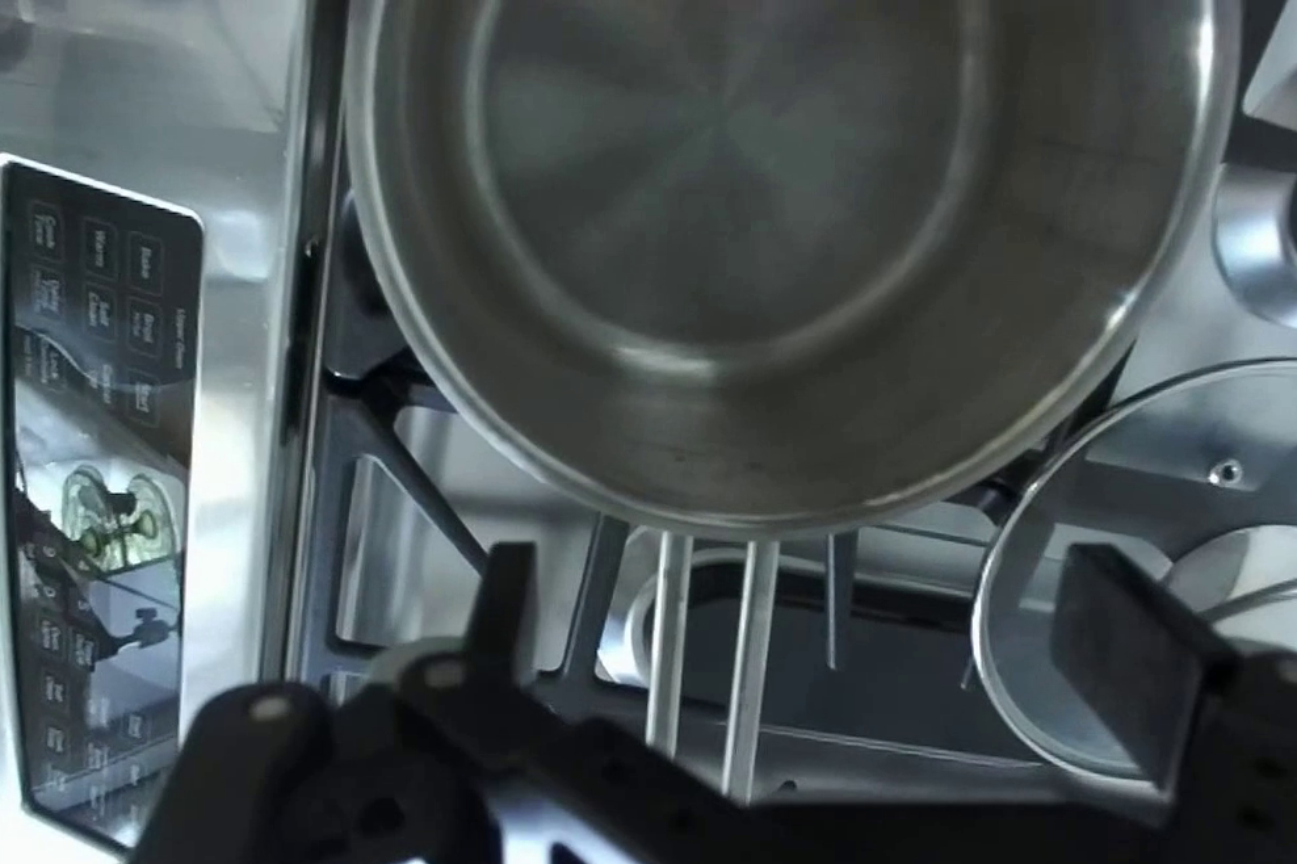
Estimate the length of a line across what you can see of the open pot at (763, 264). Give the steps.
Actual size ≈ 16.5 cm
Opposite edges: (372, 270), (1166, 270)
Apparent size = 1166 − 372 = 794 px
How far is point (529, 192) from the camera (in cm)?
28.2
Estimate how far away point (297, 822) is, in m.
0.098
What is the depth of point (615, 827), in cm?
8.3
